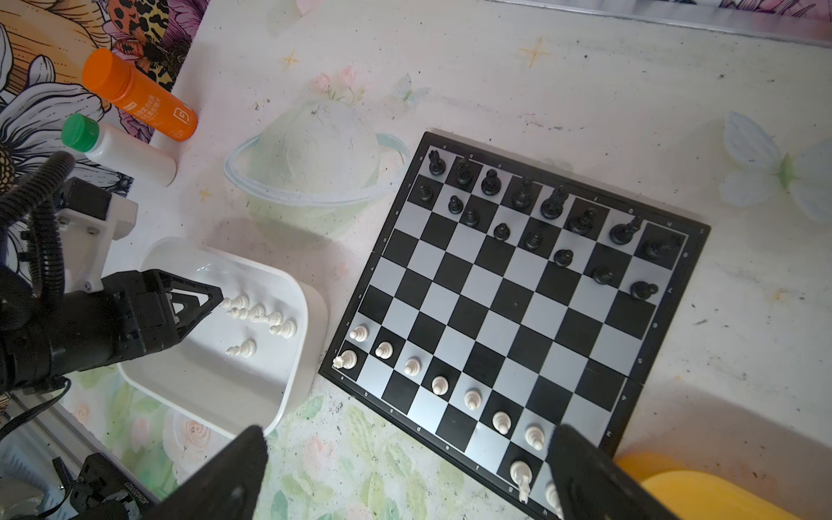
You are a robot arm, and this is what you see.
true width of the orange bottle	0.050 m
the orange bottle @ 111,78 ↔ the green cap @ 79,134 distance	0.073 m
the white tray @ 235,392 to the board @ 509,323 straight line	0.337 m
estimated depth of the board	0.285 m
